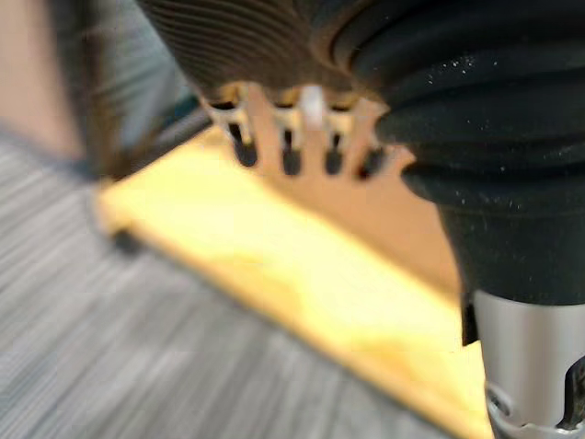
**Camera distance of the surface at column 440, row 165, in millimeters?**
65 mm.

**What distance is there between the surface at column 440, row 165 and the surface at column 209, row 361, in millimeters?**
452 mm.

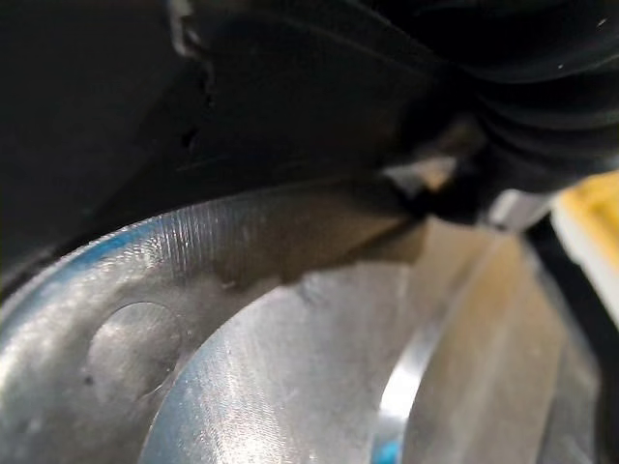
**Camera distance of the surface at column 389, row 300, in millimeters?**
128 mm.

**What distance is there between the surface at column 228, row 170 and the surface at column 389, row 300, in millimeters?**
88 mm.

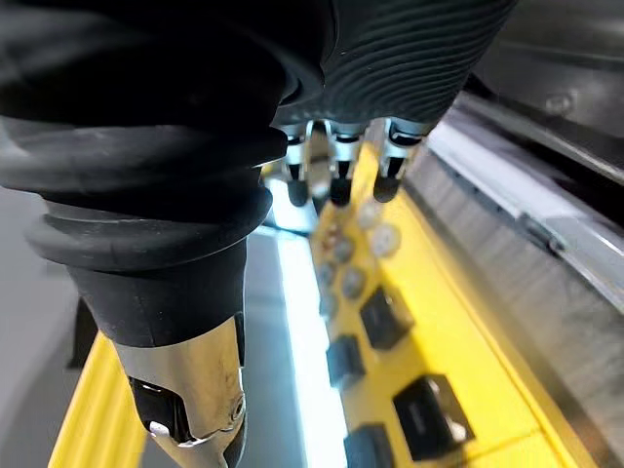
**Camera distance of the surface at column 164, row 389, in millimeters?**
84 mm.

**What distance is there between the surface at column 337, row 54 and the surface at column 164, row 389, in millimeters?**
101 mm.

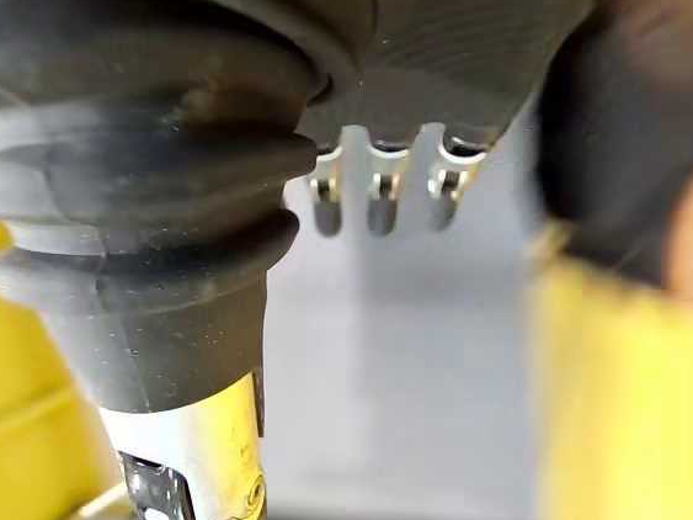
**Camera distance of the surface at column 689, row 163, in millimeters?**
124 mm.

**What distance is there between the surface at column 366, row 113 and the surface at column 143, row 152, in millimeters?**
59 mm.

